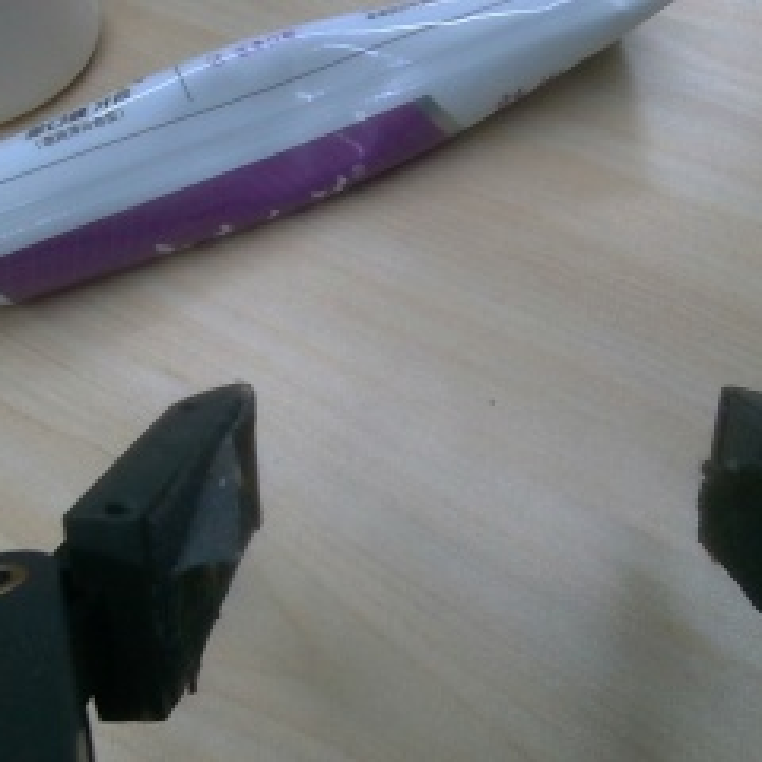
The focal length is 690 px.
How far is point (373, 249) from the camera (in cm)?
15.8
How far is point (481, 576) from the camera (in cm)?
12.3
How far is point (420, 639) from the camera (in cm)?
11.9
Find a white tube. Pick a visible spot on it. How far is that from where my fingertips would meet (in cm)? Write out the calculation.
Where the fingertips would meet: pixel (471, 433), depth ≈ 11.2 cm
White tube: pixel (239, 134), depth ≈ 14.7 cm
Ahead = object depth − fingertip depth = 14.7 − 11.2 = 3.5 cm
Right of the fingertips ≈ -4.7 cm
Down from the fingertips ≈ -6.1 cm
Total distance = √(ahead² + right² + down²) = √(3.5² + (-4.7)² + (-6.1)²) = 8.5 cm
